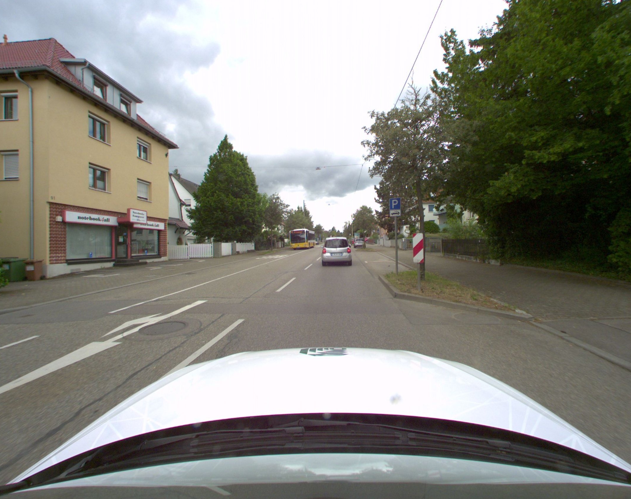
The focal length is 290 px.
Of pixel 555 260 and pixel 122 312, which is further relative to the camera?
pixel 555 260

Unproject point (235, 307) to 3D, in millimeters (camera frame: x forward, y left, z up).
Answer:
(6522, 1809, -1293)

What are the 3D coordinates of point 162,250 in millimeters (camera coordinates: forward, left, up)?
(22015, 11651, -36)

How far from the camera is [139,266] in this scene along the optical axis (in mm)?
17338

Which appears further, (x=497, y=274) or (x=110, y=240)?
(x=110, y=240)

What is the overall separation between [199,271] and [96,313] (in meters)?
8.69

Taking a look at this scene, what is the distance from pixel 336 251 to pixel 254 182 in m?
21.2

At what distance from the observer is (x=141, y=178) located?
1943cm

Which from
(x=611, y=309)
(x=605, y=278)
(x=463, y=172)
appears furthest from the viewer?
(x=463, y=172)

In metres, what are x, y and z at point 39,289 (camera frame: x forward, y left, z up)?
(9.64, 9.14, -1.31)

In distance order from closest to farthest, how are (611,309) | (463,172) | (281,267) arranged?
(611,309) → (463,172) → (281,267)

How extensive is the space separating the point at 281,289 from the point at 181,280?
212 inches

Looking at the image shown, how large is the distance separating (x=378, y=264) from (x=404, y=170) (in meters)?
8.32

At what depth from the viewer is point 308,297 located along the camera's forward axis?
7.38 meters

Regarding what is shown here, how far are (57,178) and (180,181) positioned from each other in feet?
102

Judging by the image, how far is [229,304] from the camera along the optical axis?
22.5ft

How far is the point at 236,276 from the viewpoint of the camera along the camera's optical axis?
40.0 ft

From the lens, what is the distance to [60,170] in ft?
45.5

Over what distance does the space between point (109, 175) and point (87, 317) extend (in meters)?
14.1

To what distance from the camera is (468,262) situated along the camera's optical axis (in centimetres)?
1391

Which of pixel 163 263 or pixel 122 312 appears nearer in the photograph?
pixel 122 312

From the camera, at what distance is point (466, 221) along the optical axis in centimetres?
2397

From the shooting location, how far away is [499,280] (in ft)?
28.0
